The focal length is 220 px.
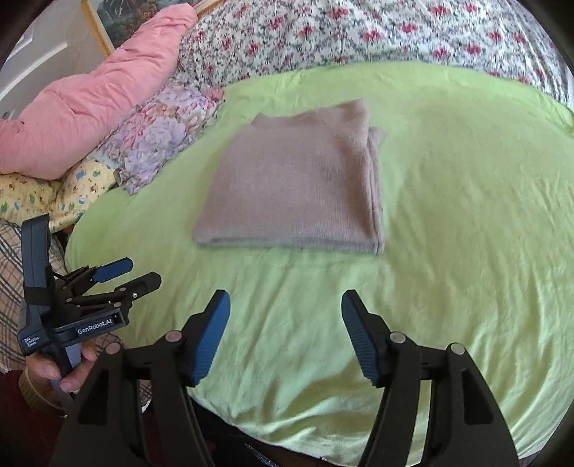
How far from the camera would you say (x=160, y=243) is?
1.098 ft

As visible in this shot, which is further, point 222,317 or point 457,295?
point 457,295

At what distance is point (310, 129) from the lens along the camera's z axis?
28.8 cm

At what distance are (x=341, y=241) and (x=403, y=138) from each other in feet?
0.79

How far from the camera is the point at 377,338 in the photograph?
2.88 inches

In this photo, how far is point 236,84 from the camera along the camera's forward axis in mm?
573

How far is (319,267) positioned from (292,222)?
0.05 m

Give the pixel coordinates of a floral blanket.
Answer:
(394,32)

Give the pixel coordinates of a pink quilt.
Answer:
(96,96)

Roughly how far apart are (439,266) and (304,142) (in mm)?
212

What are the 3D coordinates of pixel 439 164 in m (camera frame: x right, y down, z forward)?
(0.213, -0.099, 0.236)

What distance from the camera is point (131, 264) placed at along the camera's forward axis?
0.24 m

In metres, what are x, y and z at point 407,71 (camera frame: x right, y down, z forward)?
(0.297, -0.401, 0.357)

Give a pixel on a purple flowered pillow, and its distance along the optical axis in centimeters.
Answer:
(161,136), 53.6 centimeters

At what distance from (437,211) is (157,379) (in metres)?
0.27

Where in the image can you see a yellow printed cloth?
[32, 198]

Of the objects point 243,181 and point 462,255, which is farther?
point 243,181

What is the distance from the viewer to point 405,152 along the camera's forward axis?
27.9cm

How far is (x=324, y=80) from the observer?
0.47 m

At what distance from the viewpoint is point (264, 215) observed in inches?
9.12

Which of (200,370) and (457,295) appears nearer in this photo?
(200,370)
